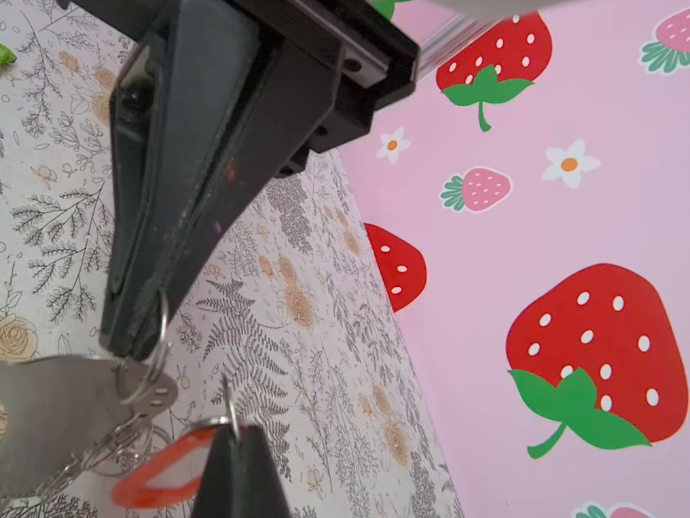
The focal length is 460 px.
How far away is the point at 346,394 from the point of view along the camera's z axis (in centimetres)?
50.1

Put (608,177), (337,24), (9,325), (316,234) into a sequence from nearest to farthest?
(337,24) < (9,325) < (316,234) < (608,177)

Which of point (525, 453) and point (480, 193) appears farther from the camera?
point (480, 193)

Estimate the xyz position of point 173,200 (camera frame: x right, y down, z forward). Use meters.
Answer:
(-0.039, -0.012, 0.098)

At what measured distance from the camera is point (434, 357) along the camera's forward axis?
2.317ft

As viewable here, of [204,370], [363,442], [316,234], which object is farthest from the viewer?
[316,234]

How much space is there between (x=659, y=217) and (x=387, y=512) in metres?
0.44

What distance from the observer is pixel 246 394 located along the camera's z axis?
0.37 m

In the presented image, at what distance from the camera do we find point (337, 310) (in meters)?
0.57

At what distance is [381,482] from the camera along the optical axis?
0.48 metres

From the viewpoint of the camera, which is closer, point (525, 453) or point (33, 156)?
point (33, 156)

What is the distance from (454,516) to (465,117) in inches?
20.47

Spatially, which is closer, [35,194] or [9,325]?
[9,325]

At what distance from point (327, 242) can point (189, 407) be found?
0.34 metres

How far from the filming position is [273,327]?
0.44 m

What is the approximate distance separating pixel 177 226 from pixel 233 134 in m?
0.02

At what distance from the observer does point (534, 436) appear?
0.63 meters

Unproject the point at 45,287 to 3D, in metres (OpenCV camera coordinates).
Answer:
(-0.185, 0.018, 0.254)

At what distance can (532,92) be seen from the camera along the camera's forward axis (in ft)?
2.40

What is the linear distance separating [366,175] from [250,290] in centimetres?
46.4

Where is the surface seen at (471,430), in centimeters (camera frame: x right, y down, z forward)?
(14.7, 19.6, 66.0)

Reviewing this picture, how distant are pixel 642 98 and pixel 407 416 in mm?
477

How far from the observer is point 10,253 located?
242mm
